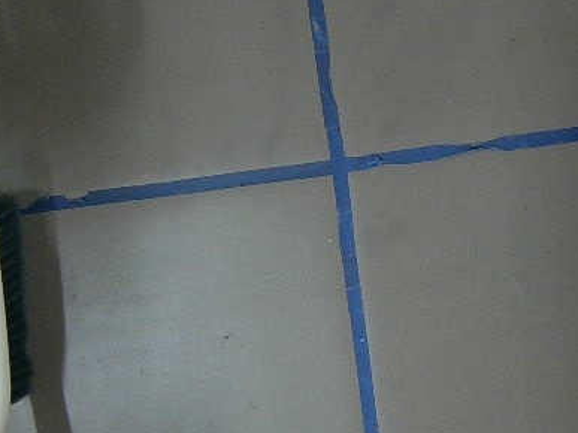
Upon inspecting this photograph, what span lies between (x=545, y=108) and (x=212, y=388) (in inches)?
11.79

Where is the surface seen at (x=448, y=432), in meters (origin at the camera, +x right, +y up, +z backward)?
(0.113, -0.153, -0.484)

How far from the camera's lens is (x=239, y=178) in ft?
1.56

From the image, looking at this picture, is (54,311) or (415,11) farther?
(54,311)

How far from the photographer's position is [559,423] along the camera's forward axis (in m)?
0.47

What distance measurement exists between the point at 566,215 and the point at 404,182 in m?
0.11

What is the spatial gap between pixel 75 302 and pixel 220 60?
0.20 metres

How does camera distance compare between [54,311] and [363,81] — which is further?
[54,311]

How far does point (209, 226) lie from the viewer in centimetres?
48.2

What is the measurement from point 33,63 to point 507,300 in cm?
35.9

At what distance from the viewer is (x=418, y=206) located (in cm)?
46.6

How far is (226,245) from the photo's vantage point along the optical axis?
1.585 ft

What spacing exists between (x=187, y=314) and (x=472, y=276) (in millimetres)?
200

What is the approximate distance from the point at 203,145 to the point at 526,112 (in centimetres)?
21.6

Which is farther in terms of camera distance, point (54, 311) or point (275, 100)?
point (54, 311)

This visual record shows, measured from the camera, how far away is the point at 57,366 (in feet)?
1.66

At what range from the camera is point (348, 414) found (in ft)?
1.61

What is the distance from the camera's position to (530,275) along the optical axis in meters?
0.46

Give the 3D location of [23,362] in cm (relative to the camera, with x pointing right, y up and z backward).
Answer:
(-18.6, -10.3, -49.7)

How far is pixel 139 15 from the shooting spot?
469 mm

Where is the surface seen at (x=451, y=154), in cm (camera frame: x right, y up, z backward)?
(10.9, 4.1, -46.0)
